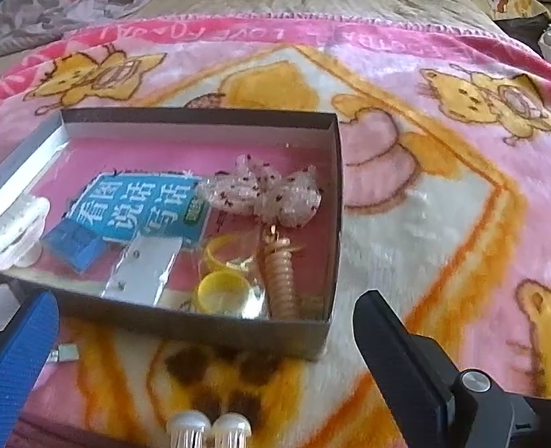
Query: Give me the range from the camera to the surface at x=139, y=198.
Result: Measured from the camera, the surface at x=139, y=198 is 33.3 centimetres away.
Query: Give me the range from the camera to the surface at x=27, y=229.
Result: Measured from the camera, the surface at x=27, y=229 is 27.4 centimetres away.
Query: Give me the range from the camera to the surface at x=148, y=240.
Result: Measured from the camera, the surface at x=148, y=240 is 28.4 centimetres away.
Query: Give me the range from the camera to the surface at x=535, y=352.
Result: Measured from the camera, the surface at x=535, y=352 is 22.4 centimetres away.
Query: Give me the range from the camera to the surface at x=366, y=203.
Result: Measured from the camera, the surface at x=366, y=203 is 33.7 centimetres away.
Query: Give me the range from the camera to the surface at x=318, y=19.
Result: Measured from the camera, the surface at x=318, y=19 is 70.5 centimetres away.
